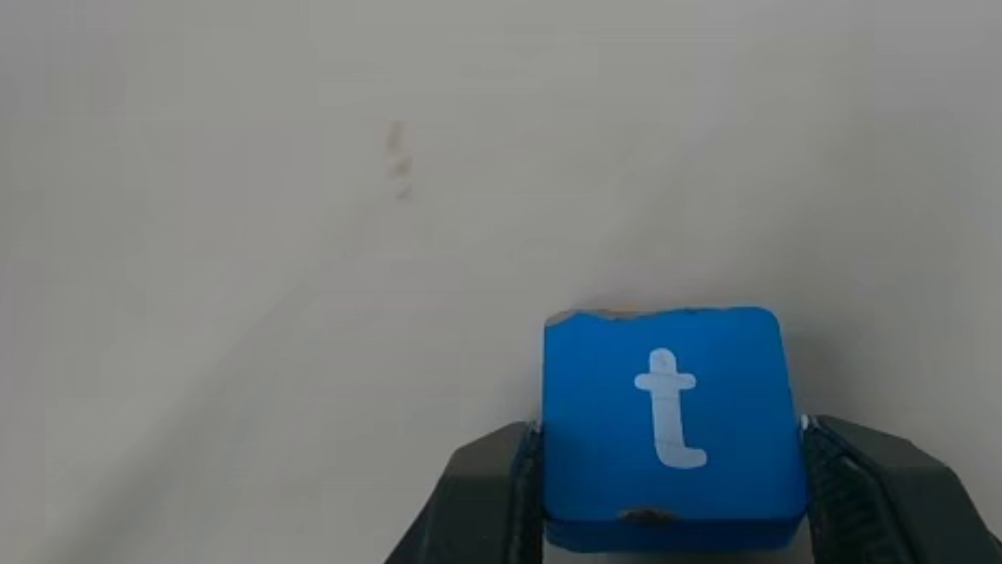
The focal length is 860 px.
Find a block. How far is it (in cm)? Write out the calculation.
Pixel: (668, 407)
Edge pixels: (543, 428), (797, 428)
Size in pixels = 797 - 543 = 254 px
Real size: about 2.9 cm
Depth = focal length * real size / size in pixels = 860 * 2.9 / 254 = 9.8 cm
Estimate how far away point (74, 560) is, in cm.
12.2
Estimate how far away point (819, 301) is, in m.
0.128
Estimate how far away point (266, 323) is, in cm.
13.6
